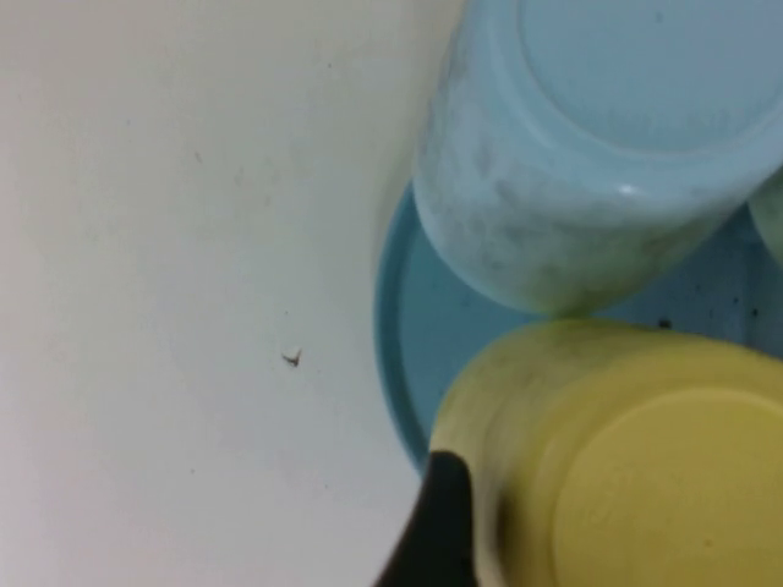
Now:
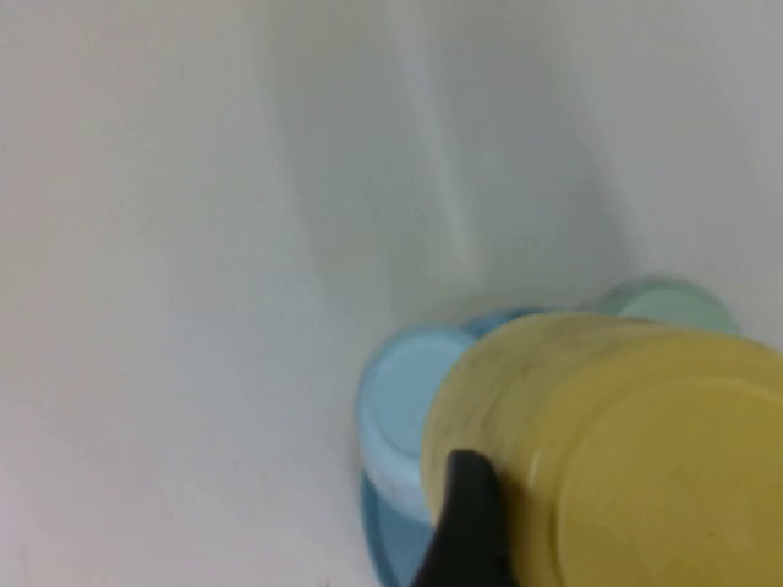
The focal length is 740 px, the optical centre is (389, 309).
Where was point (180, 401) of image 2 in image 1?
[126, 66]
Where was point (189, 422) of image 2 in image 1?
[133, 101]
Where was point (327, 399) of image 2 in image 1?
[353, 124]
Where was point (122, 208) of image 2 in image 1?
out of view
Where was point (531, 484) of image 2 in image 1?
moved
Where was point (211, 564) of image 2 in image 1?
[122, 318]
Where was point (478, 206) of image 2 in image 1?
out of view
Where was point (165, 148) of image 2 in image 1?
out of view
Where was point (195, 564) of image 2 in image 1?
[98, 312]
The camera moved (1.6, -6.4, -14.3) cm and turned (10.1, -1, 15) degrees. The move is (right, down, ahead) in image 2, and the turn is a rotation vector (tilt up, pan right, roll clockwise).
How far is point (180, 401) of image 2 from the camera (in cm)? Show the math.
Match in image 1: (126, 66)
Lens distortion: small
Corrected for the turn = (126, 66) rotated by (-10.1, 1, -15) degrees = (113, 274)
Shift in y = 274 - 401 = -127 px
Pixels from centre = 274 - 309 = -35 px
Depth = (focal length × move down - pixels from centre × move ahead) / shift = (740 × (-6.4) - (-35) × (-14.3)) / (-127) = (-4736 - 500.5) / (-127) = -5236.5 / (-127) = 41.2 cm
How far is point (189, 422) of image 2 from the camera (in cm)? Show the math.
Match in image 1: (133, 101)
Lens distortion: small
Corrected for the turn = (133, 101) rotated by (-10.1, 1, -15) degrees = (126, 304)
Shift in y = 304 - 422 = -118 px
Pixels from centre = 304 - 309 = -5 px
Depth = (focal length × move down - pixels from centre × move ahead) / shift = (740 × (-6.4) - (-5) × (-14.3)) / (-118) = (-4736 - 71.5) / (-118) = -4807.5 / (-118) = 40.7 cm
